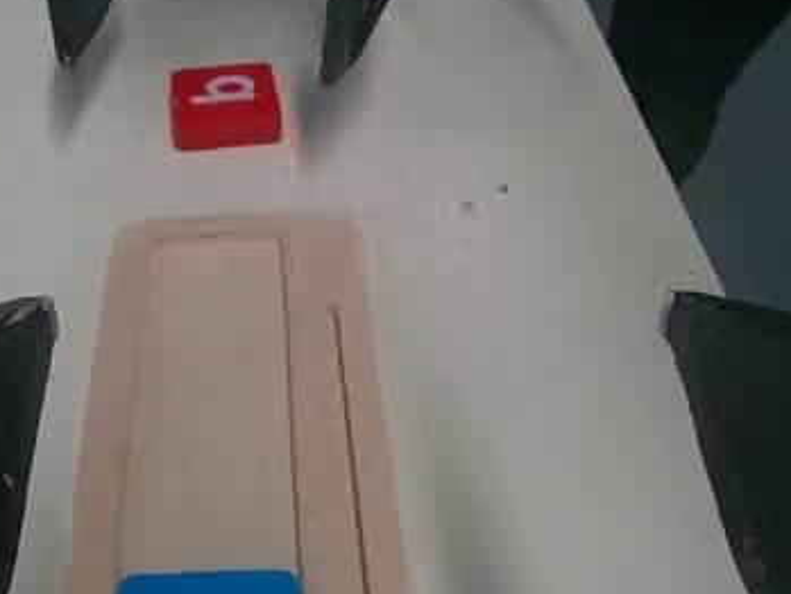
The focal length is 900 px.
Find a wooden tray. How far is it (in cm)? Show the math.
Location: (236, 443)
Edges: (75, 499), (395, 499)
Size in pixels = 395 - 75 = 320 px
True size ≈ 6.0 cm
Depth = focal length * true size / size in pixels = 900 * 6.0 / 320 = 16.9 cm
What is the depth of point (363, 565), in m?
0.156
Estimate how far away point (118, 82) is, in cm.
28.2
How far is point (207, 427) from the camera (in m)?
0.182
